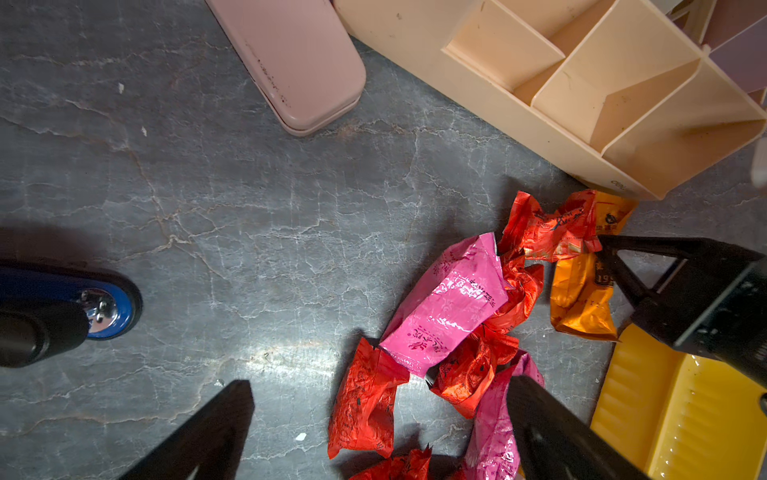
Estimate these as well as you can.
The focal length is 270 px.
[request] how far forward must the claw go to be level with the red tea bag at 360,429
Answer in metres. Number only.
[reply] 0.059
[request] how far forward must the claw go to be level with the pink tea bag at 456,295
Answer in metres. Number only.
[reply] 0.101
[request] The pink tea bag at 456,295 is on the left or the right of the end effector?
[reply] right
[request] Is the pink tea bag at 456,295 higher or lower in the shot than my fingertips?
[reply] Higher
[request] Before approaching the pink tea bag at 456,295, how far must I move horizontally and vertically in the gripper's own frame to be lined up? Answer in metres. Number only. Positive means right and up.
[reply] (0.058, -0.041)
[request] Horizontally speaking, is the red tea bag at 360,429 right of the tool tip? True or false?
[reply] False
